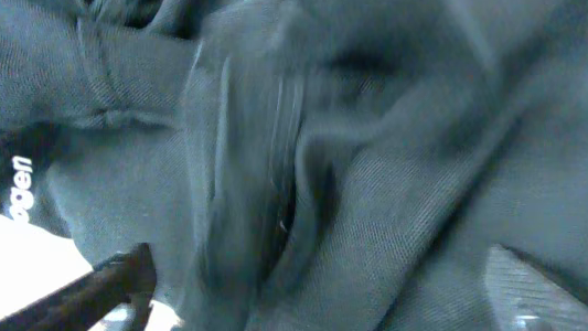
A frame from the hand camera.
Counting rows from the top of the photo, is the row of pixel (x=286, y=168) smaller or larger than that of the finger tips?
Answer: Smaller
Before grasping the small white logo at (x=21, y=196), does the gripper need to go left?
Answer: Yep
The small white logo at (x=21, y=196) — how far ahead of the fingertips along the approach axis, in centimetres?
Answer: 6cm
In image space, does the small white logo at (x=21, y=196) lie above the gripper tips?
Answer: Yep
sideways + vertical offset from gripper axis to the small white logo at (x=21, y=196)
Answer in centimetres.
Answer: Left: 14cm; down: 2cm
